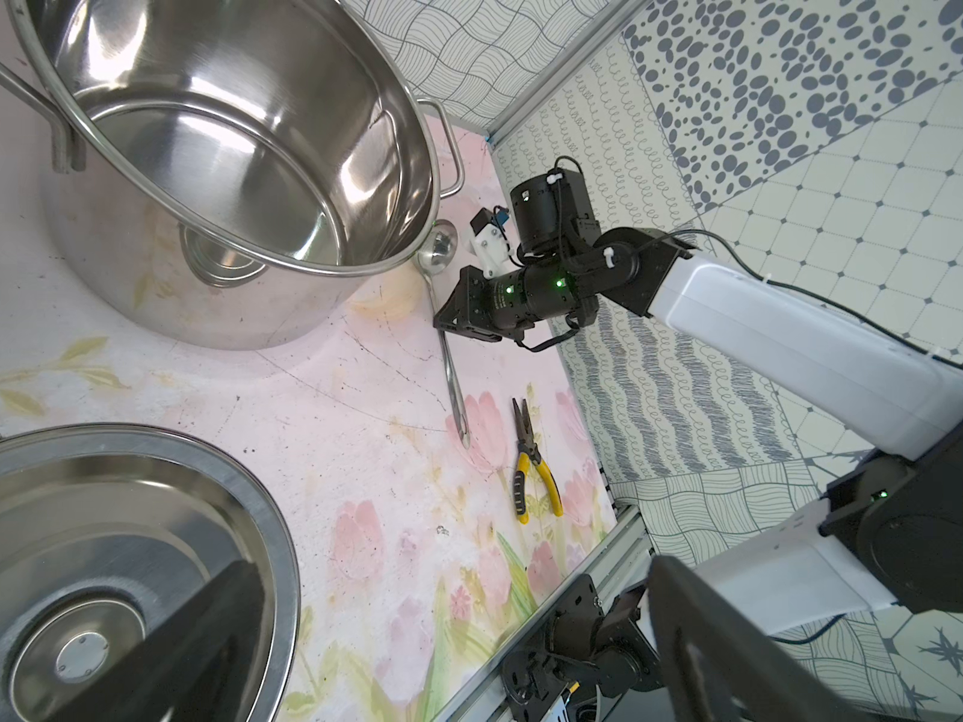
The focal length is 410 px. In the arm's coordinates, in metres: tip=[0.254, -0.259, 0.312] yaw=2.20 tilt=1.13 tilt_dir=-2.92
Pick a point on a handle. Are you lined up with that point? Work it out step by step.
Handle: pixel (70, 151)
Where the gripper would land if lowered vertically: (197, 590)
Offset right in the picture ≈ -0.137 m
Offset up in the picture ≈ 0.189 m
Picture right, in the arm's axes = (cos(yaw), sin(yaw)) = (cos(2.20), sin(2.20)) = (-0.589, 0.808)
Picture up, in the arm's axes = (-sin(yaw), cos(yaw)) = (-0.808, -0.589)
Move = offset right × picture right + offset up × picture up = -0.137 × (-0.589, 0.808) + 0.189 × (-0.808, -0.589) = (-0.072, -0.222) m
New position = tip + move = (0.254, -0.259) + (-0.072, -0.222) = (0.182, -0.481) m
Length of the move = √((-0.072)² + (-0.222)²) = 0.233 m
Lined up (within 0.02 m)? 0.233 ≥ 0.02, so no
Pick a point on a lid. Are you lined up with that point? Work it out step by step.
Lid: pixel (58, 537)
Where the gripper would land if lowered vertically: (197, 590)
Offset right in the picture ≈ -0.087 m
Offset up in the picture ≈ 0.026 m
Picture right, in the arm's axes = (cos(yaw), sin(yaw)) = (cos(2.20), sin(2.20)) = (-0.589, 0.808)
Picture up, in the arm's axes = (-sin(yaw), cos(yaw)) = (-0.808, -0.589)
Move = offset right × picture right + offset up × picture up = -0.087 × (-0.589, 0.808) + 0.026 × (-0.808, -0.589) = (0.030, -0.086) m
New position = tip + move = (0.254, -0.259) + (0.030, -0.086) = (0.284, -0.345) m
Length of the move = √(0.030² + (-0.086)²) = 0.091 m
Lined up (within 0.02 m)? 0.091 ≥ 0.02, so no
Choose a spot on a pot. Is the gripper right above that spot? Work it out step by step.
Pot: pixel (254, 189)
Where the gripper would land if lowered vertically: (197, 590)
Offset right in the picture ≈ -0.043 m, ignoring height (the point only appears right of the landing spot because of the viewpoint)
Offset up in the picture ≈ 0.343 m
Picture right, in the arm's axes = (cos(yaw), sin(yaw)) = (cos(2.20), sin(2.20)) = (-0.589, 0.808)
Picture up, in the arm's axes = (-sin(yaw), cos(yaw)) = (-0.808, -0.589)
Move = offset right × picture right + offset up × picture up = -0.043 × (-0.589, 0.808) + 0.343 × (-0.808, -0.589) = (-0.252, -0.237) m
New position = tip + move = (0.254, -0.259) + (-0.252, -0.237) = (0.002, -0.496) m
Length of the move = √((-0.252)² + (-0.237)²) = 0.346 m
Lined up (within 0.02 m)? 0.346 ≥ 0.02, so no
